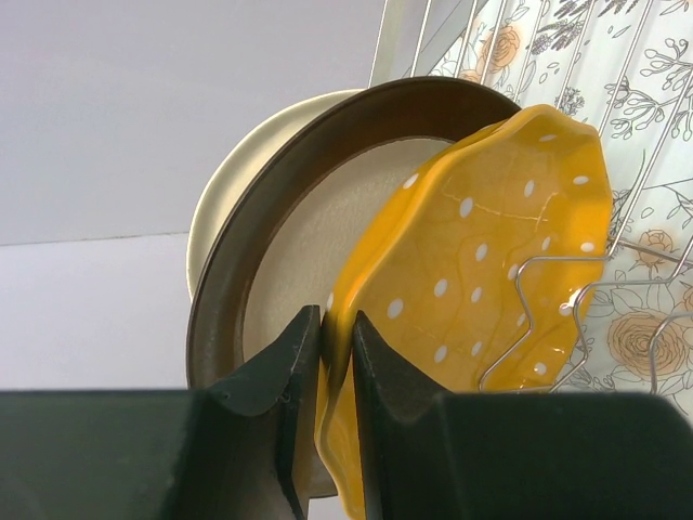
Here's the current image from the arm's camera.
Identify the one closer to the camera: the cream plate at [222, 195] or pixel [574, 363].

The cream plate at [222, 195].

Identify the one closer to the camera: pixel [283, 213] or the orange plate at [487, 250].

Pixel [283, 213].

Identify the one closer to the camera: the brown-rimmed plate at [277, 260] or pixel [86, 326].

The brown-rimmed plate at [277, 260].

